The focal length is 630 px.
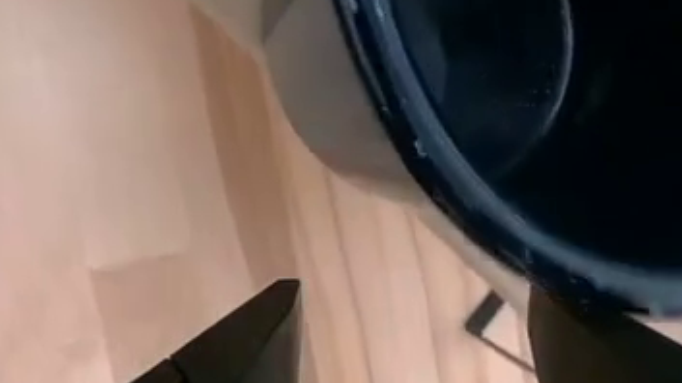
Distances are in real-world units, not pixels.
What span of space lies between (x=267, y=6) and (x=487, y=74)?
0.192ft

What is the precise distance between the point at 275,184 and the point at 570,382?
0.736ft

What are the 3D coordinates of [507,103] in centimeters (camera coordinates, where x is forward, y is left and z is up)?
(16.1, -4.4, 2.3)

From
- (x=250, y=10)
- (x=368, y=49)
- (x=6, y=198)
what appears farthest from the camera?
(x=6, y=198)

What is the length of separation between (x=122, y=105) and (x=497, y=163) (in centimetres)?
18.7

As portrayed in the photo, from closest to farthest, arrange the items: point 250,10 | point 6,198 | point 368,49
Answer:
point 368,49
point 250,10
point 6,198

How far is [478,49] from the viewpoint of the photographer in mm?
162

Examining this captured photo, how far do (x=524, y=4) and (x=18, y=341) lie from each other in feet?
0.809

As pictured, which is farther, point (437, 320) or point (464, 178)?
point (437, 320)

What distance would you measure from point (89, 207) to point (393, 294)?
0.152m

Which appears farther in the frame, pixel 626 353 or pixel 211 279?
pixel 211 279

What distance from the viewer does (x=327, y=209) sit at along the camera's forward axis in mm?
311

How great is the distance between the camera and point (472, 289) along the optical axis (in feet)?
1.109

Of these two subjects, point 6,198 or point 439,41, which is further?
point 6,198

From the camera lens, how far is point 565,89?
16.3 centimetres

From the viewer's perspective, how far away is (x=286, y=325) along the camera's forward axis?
8.8 cm

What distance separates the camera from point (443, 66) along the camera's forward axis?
0.160m

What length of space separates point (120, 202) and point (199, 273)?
48 millimetres

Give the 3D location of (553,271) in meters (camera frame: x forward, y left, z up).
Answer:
(0.074, -0.025, -0.010)

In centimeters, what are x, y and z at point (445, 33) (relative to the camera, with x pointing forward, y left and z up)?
(16.0, -2.7, 4.1)

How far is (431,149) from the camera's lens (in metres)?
0.070

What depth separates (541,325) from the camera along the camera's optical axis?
0.101m

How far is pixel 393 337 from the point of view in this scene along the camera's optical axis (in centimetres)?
32.6
